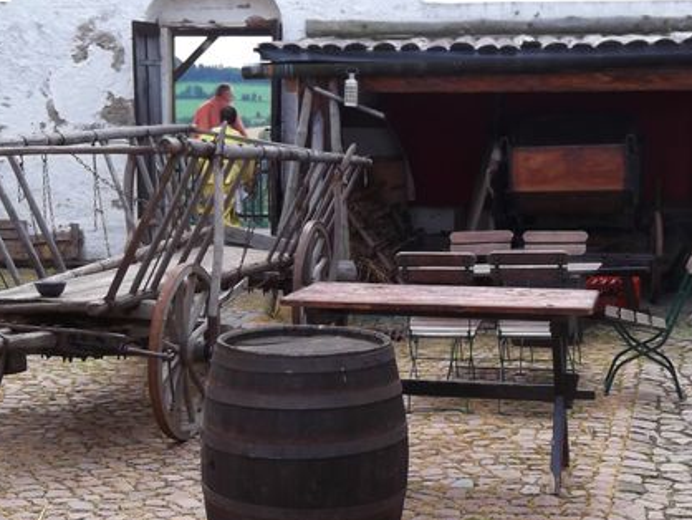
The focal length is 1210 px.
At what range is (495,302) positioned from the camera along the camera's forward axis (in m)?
5.92

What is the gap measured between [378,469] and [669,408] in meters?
3.66

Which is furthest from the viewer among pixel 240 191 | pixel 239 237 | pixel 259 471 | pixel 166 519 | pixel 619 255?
pixel 240 191

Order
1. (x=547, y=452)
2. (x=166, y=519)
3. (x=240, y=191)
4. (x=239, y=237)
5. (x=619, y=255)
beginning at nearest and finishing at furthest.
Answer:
(x=166, y=519)
(x=547, y=452)
(x=239, y=237)
(x=619, y=255)
(x=240, y=191)

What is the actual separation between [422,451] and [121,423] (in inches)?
71.7

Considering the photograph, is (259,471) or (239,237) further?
(239,237)

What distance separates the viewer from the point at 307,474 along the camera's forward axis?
4.18m

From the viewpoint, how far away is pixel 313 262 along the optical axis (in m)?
9.33

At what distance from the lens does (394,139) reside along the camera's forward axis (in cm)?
1399

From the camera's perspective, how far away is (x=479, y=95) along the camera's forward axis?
13783 mm

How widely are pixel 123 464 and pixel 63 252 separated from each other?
8281 mm

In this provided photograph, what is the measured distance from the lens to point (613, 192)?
11.6 metres

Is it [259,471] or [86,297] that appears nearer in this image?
[259,471]

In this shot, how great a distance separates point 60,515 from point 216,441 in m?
1.28

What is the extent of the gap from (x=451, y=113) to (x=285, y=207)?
517 cm

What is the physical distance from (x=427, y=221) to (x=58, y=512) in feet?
30.7

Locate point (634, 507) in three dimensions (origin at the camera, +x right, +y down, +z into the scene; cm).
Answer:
(130, 111, 542)

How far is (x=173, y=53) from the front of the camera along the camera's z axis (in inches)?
570

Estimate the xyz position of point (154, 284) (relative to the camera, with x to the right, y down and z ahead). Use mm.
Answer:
(-1040, 131, 6620)

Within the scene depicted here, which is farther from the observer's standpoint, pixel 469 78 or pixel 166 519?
pixel 469 78

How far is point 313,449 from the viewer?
4173 mm

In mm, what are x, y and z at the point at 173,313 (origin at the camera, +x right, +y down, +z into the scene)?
(-910, 283, 6394)

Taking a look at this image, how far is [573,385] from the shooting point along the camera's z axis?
5999 millimetres
